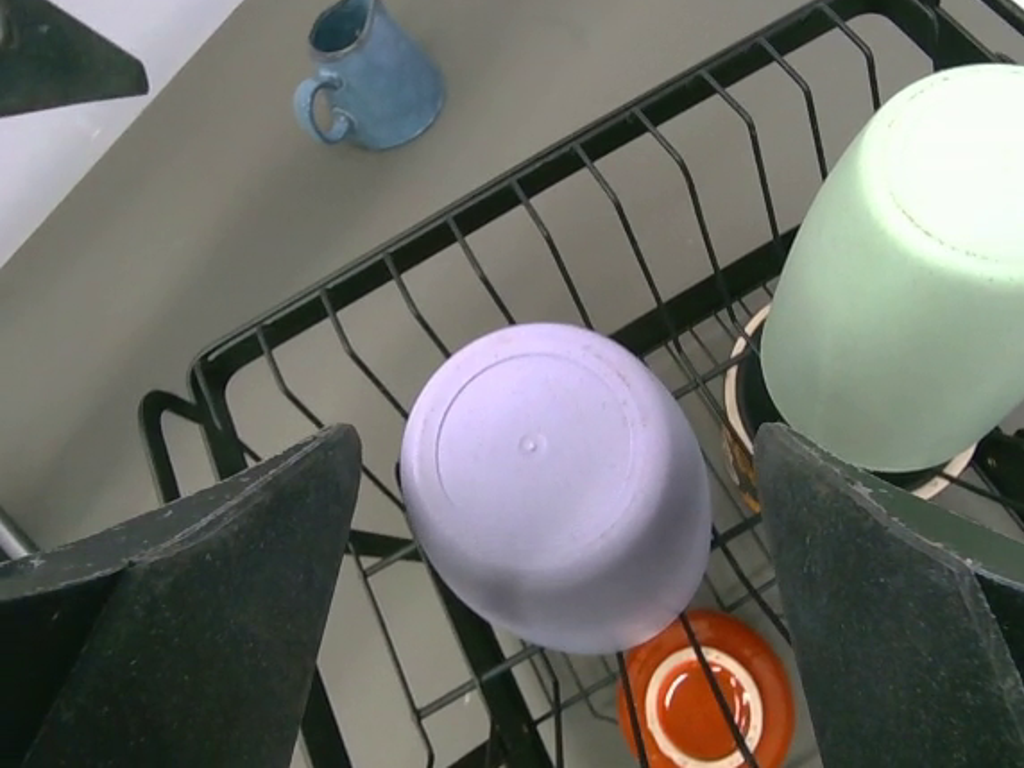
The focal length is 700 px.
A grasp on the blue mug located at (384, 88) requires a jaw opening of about 10 cm.
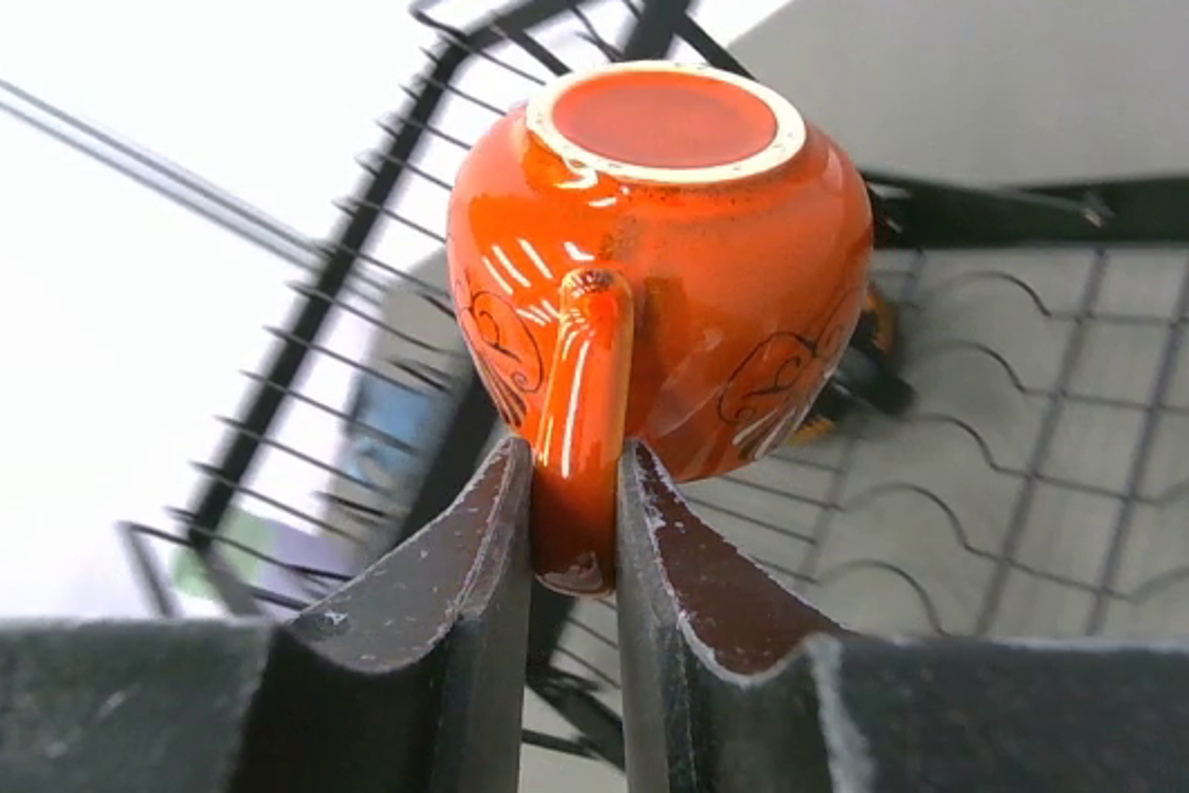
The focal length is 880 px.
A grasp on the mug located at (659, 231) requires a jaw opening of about 7 cm.
